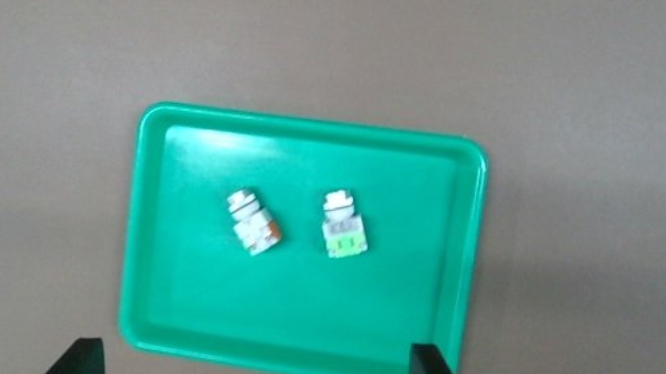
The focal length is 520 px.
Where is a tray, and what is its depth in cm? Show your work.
Position in the image: (179, 313)
Edge pixels: (128, 229), (473, 270)
Span in pixels = sqrt((473 - 128)**2 + (270 - 229)**2) = 347 px
Actual span ~ 34.0 cm
Distance from the camera = focal length * actual span / span in pixels = 520 * 34.0 / 347 = 51.0 cm
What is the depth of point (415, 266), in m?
0.517
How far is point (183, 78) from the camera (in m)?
0.525
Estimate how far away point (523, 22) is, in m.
0.493
